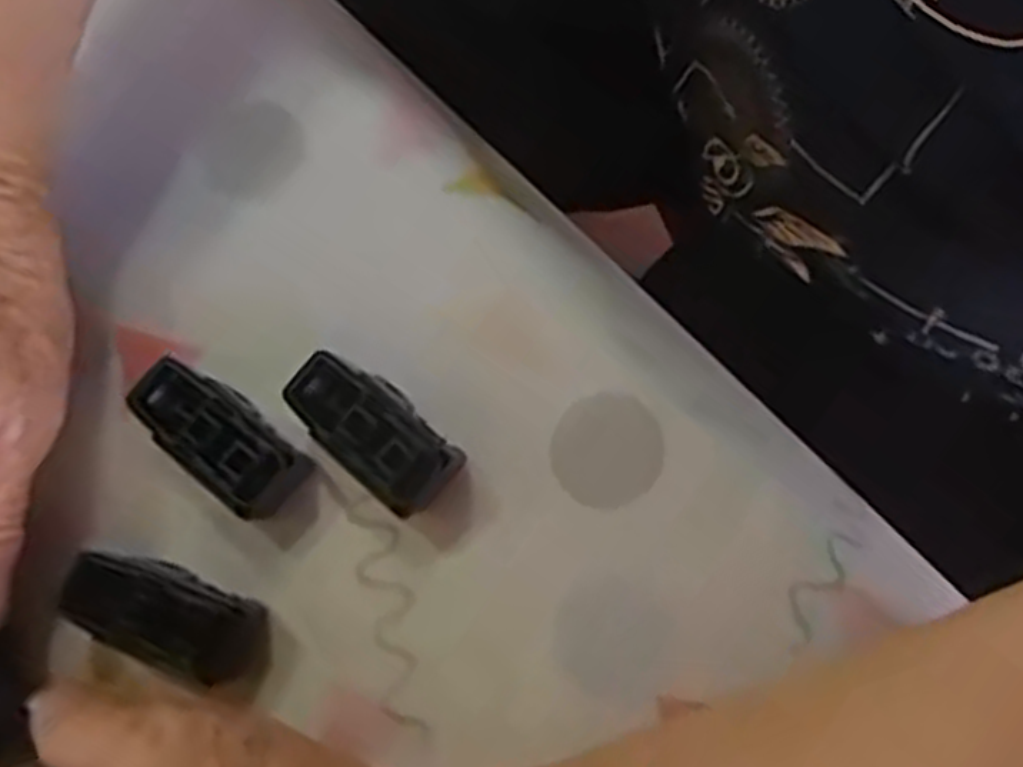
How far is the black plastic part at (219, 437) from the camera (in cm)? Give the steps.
Edge pixels: (144, 372), (287, 499)
Real size ≈ 5.5 cm
Apparent size = √((287 − 144)² + (499 − 372)²) = 191 px
Focal length ≈ 1060 px
Distance = focal length × real size ÷ apparent size = 1060 × 5.5 ÷ 191 = 30.5 cm
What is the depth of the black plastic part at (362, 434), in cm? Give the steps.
Edge pixels: (302, 365), (441, 493)
Real size ≈ 5.3 cm
Apparent size = √((441 − 302)² + (493 − 365)²) = 189 px
Distance = focal length × real size ÷ apparent size = 1060 × 5.3 ÷ 189 = 29.7 cm
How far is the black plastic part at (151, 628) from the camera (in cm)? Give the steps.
Edge pixels: (68, 573), (265, 663)
Real size ≈ 6.0 cm
Apparent size = √((265 − 68)² + (663 − 573)²) = 217 px
Distance = focal length × real size ÷ apparent size = 1060 × 6.0 ÷ 217 = 29.3 cm
